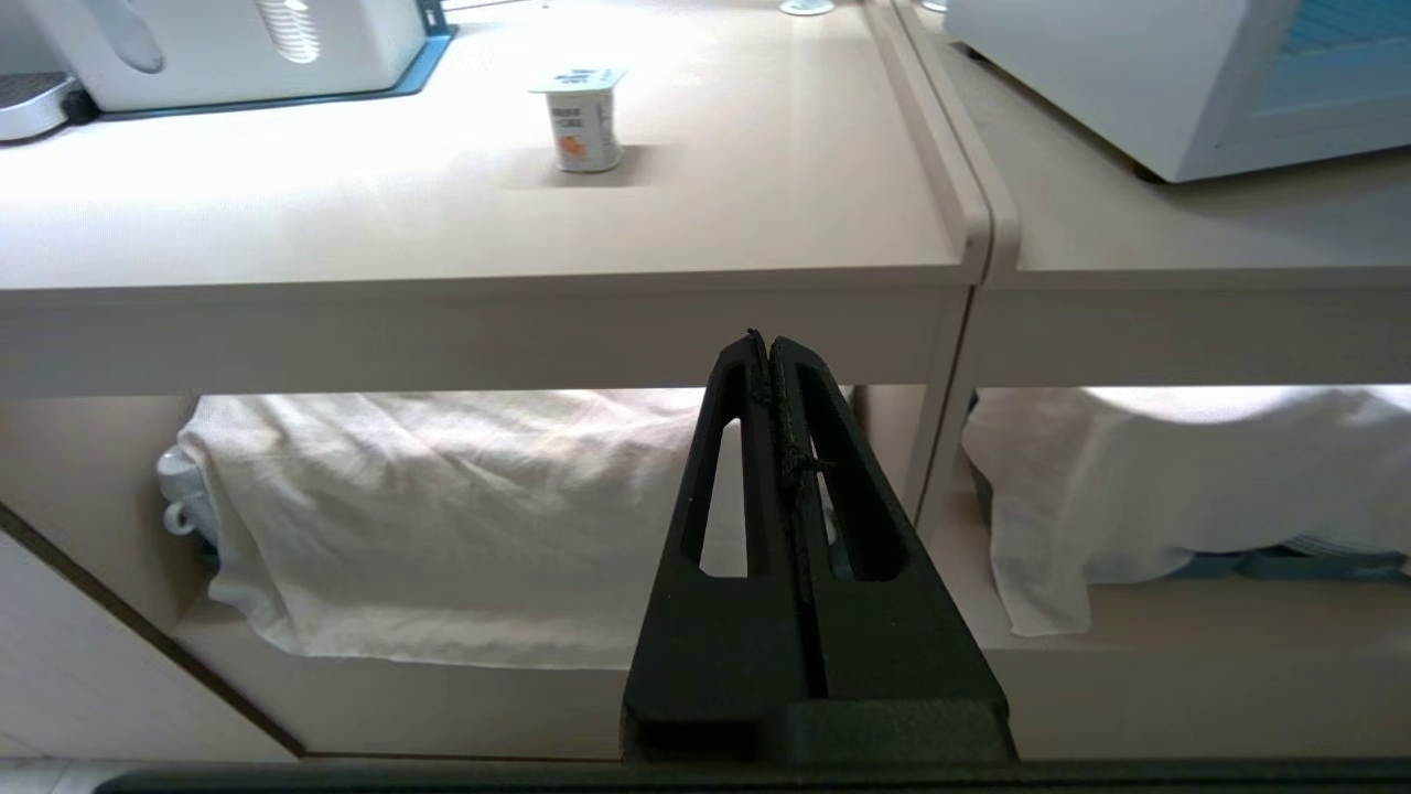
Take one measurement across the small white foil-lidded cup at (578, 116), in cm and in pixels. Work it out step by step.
Actual span ≈ 6.8 cm
Endpoints: (578, 68), (578, 171)
Span in the image = 171 - 68 = 103 px
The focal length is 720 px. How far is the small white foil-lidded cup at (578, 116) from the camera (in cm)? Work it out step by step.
Depth = focal length × actual span / span in the image = 720 × 6.8 / 103 = 47.5 cm
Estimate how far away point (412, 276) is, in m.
0.438
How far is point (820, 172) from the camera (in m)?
0.501
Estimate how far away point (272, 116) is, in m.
0.638
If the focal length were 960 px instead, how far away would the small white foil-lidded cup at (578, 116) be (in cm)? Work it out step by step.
Depth = focal length × actual span / span in the image = 960 × 6.8 / 103 = 63.4 cm
